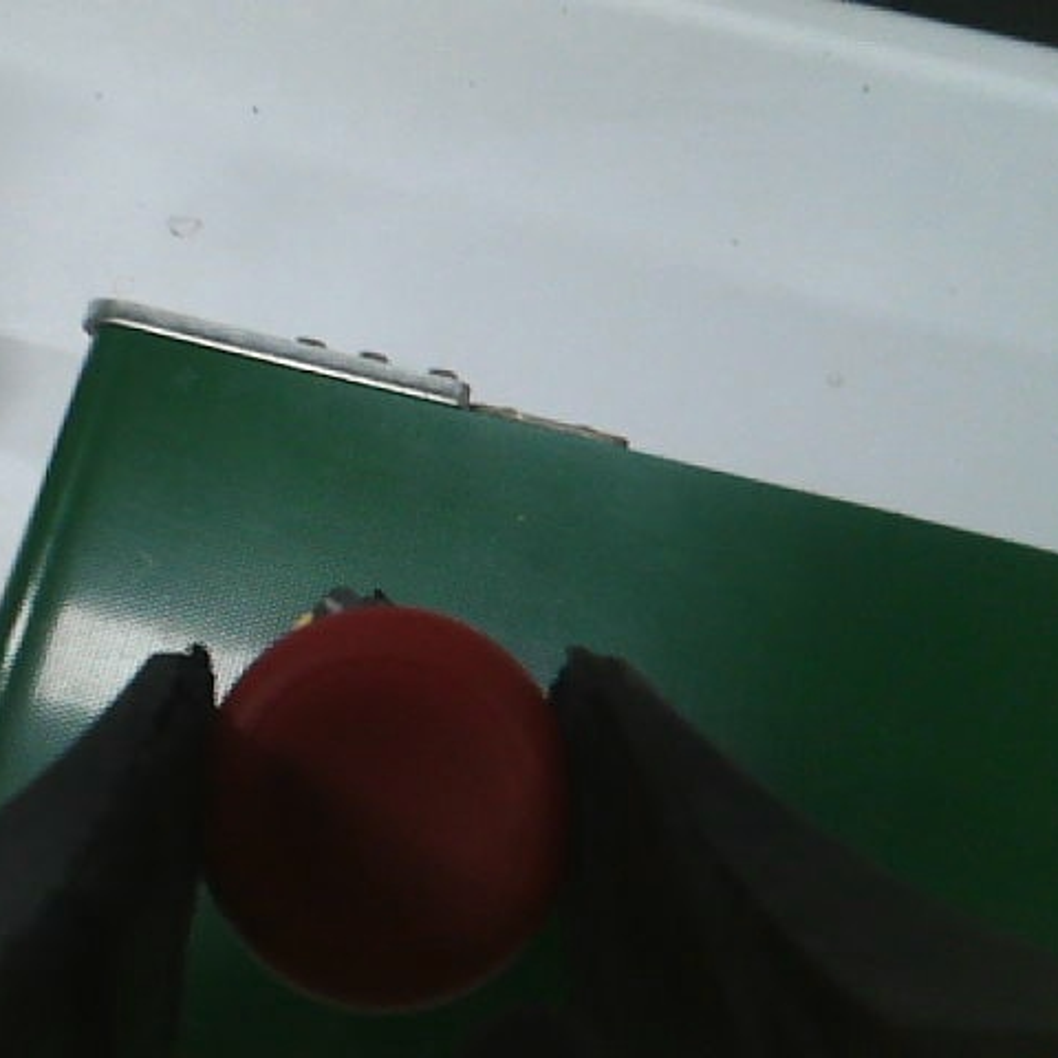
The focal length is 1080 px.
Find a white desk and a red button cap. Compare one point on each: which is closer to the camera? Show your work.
White desk: pixel (558, 199), depth ≈ 31.9 cm
Red button cap: pixel (386, 799), depth ≈ 10.8 cm
Compare the depths: 10.8 < 31.9
Closer to the camera: red button cap
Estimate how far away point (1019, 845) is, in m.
0.219
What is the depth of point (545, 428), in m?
0.234
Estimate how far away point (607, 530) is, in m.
0.227
